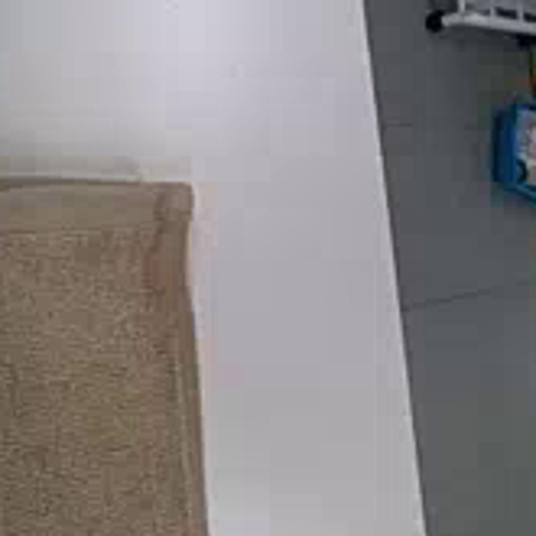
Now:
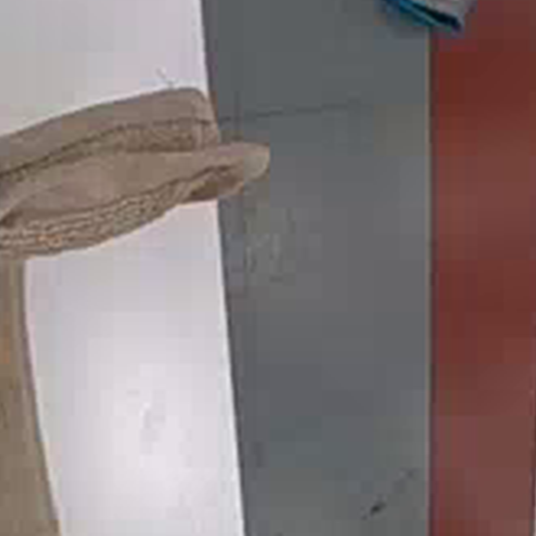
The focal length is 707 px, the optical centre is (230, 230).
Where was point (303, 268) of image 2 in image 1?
[434, 480]
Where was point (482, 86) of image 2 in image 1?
out of view
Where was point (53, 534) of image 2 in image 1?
out of view
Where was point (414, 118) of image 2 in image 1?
out of view
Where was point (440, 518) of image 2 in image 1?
out of view
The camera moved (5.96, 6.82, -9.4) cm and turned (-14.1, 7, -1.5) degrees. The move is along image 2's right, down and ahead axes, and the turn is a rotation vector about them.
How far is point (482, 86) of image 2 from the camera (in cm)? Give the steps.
Same point in image 1: out of view, so can't triangulate
Estimated depth: about 225.6 cm
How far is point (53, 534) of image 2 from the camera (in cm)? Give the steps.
Same point in image 1: out of view, so can't triangulate
Estimated depth: about 42.9 cm
